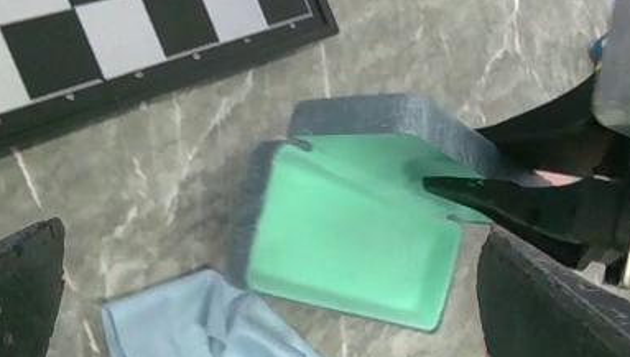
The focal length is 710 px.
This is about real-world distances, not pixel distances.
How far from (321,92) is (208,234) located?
0.12 m

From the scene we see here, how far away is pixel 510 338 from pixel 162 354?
24.7 centimetres

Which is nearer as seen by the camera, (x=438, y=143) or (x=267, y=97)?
(x=438, y=143)

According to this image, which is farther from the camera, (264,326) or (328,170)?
(264,326)

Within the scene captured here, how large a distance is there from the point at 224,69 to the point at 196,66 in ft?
0.06

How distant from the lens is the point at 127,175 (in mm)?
350

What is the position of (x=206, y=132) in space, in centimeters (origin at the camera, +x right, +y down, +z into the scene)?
(-5.9, -2.5, 38.3)

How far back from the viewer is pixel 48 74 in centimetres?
31.1

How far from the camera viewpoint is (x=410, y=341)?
45.3cm

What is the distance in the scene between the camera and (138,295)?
0.34 m

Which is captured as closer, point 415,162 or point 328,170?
point 415,162

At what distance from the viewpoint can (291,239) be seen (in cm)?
32.8

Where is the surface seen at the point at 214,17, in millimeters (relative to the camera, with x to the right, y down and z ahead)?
(-54, -86, 374)

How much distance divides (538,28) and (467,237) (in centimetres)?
22.2

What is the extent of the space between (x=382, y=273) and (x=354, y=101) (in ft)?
0.41

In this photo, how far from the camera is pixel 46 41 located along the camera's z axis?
1.026 feet

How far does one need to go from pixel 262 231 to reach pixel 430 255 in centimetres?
12.5

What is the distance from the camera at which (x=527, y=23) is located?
60.8 centimetres

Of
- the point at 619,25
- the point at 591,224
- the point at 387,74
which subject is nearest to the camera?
the point at 619,25

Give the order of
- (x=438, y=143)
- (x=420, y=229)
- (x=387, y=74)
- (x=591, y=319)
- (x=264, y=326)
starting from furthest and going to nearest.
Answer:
(x=387, y=74)
(x=420, y=229)
(x=264, y=326)
(x=438, y=143)
(x=591, y=319)

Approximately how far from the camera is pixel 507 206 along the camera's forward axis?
286mm

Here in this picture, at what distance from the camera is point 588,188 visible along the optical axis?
0.791 feet

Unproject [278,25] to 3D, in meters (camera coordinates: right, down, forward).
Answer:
(-0.021, -0.087, 0.401)
